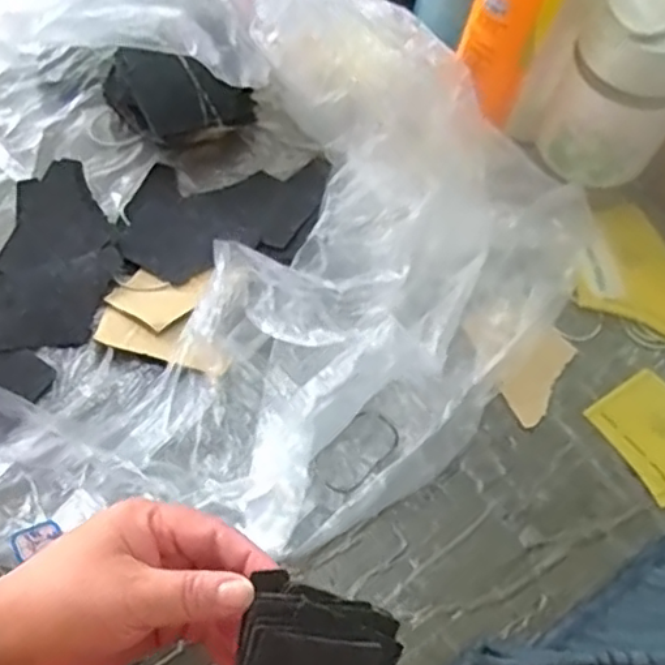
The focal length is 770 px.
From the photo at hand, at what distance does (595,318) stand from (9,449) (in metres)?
0.40

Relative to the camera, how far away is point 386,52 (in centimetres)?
43.7

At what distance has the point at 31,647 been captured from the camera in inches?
12.22

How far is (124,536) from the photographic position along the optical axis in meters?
0.33

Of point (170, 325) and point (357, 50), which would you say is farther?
point (170, 325)

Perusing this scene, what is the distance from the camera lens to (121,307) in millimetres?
510

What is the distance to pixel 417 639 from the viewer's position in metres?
0.44

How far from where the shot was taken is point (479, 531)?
1.560 feet

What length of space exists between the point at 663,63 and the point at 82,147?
399mm

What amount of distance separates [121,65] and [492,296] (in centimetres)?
31.8

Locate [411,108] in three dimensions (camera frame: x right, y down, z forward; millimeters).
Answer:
(44, -137, 505)

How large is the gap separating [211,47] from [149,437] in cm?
24.5

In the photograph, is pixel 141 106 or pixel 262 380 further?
pixel 141 106

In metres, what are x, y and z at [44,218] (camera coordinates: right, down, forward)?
(-0.206, -0.080, 0.530)

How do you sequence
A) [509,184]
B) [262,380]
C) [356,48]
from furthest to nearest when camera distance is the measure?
[509,184] → [262,380] → [356,48]

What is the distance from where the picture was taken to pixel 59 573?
1.035 feet

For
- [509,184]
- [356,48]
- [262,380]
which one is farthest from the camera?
[509,184]

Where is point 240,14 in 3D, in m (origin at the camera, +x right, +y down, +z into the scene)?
(-0.061, -0.195, 0.492)

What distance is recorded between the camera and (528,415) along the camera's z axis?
1.709 feet

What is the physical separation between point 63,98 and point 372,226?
28.1cm

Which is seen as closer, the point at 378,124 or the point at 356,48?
the point at 356,48

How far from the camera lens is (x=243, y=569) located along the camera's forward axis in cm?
33.6

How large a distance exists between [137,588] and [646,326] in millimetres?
410
